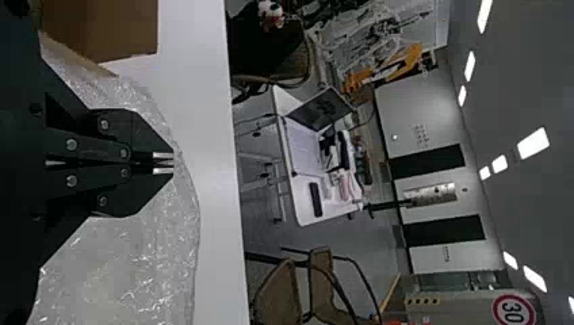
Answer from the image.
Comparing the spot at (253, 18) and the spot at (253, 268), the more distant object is the spot at (253, 268).
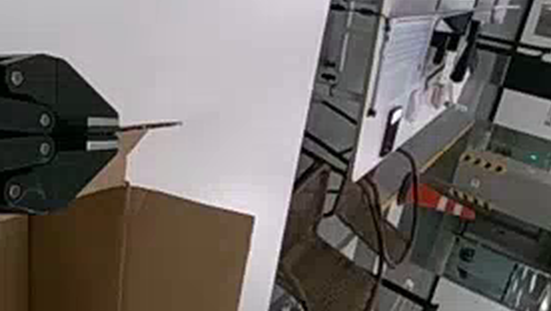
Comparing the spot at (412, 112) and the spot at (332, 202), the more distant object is the spot at (332, 202).
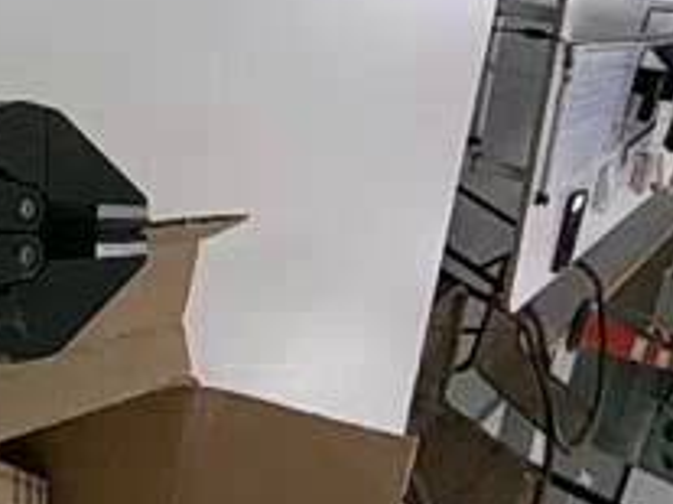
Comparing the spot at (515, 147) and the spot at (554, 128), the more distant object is the spot at (515, 147).
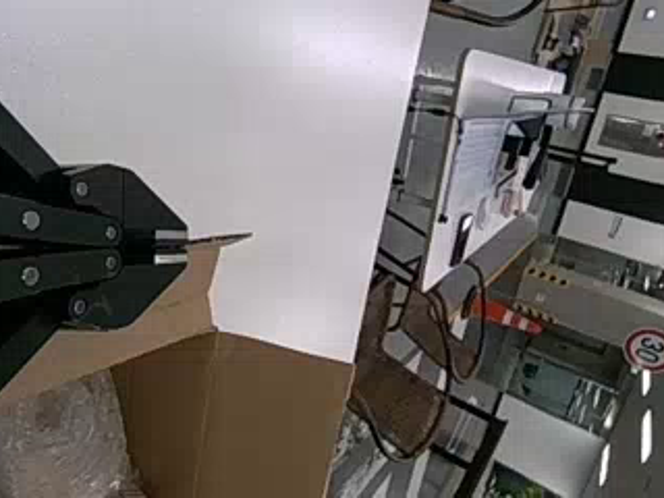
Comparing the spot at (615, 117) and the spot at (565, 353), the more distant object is the spot at (565, 353).
